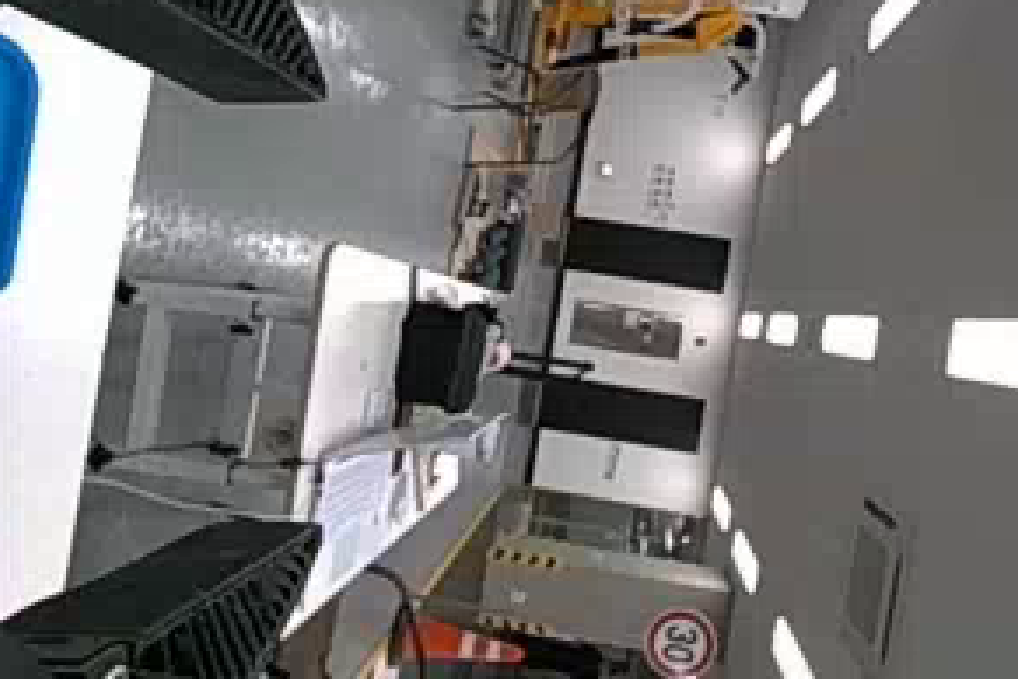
Q1. Horizontal position check: is the round sign right or left of the orange cone in the image?
A1. right

Q2. With the gripper fingers opening to 200 mm, is the round sign too wide to fit between them? True or false?
A2. true

